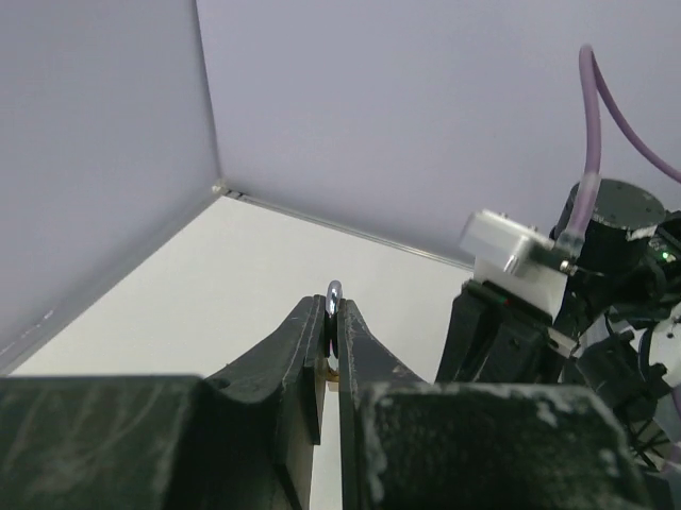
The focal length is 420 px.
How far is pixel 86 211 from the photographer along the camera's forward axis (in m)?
0.65

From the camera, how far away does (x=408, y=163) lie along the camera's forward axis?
2.497ft

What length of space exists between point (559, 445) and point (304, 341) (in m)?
0.07

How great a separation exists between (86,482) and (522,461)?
0.03 meters

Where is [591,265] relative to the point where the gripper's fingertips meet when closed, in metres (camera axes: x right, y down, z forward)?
(0.168, -0.012, 0.124)

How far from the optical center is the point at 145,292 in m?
0.68

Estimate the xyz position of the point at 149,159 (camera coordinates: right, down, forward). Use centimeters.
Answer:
(-34.8, -17.7, 73.7)

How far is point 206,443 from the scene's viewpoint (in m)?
0.04

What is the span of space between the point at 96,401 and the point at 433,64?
702mm

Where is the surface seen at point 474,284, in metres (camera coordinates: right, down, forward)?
(0.085, 0.017, 0.275)

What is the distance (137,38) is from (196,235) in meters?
0.34

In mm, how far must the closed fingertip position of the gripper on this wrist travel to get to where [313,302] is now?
16

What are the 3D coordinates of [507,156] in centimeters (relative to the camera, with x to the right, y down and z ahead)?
(26.7, -16.9, 68.5)

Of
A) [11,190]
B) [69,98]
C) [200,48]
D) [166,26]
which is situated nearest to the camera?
[11,190]

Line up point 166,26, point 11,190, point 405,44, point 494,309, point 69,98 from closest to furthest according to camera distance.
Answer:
1. point 494,309
2. point 11,190
3. point 69,98
4. point 405,44
5. point 166,26

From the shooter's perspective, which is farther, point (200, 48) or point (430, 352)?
point (200, 48)

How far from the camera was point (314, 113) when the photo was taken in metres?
0.77

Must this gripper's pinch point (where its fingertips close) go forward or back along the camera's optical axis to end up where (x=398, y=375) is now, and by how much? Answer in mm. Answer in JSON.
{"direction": "back", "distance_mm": 71}

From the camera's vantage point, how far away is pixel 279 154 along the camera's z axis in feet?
2.82

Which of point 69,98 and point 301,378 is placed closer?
point 301,378

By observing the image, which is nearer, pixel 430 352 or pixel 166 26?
pixel 430 352

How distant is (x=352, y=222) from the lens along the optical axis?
2.943ft

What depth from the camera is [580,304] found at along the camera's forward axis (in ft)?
0.95

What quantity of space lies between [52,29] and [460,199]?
654 millimetres

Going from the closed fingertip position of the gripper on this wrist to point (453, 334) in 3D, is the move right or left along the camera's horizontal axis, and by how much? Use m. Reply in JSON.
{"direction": "right", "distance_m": 0.078}

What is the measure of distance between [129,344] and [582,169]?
2.431 ft

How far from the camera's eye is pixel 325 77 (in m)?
0.72
